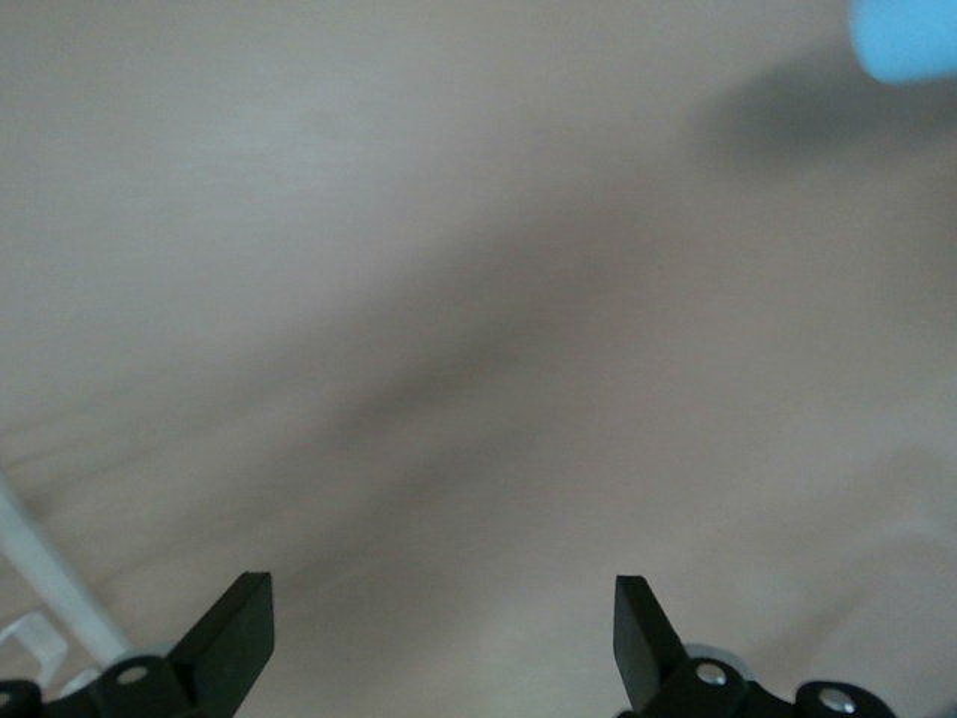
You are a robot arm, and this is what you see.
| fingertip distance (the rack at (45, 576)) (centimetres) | 42.3 |
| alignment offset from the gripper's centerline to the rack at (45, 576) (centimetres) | 31.6 to the left, then 11.8 down |
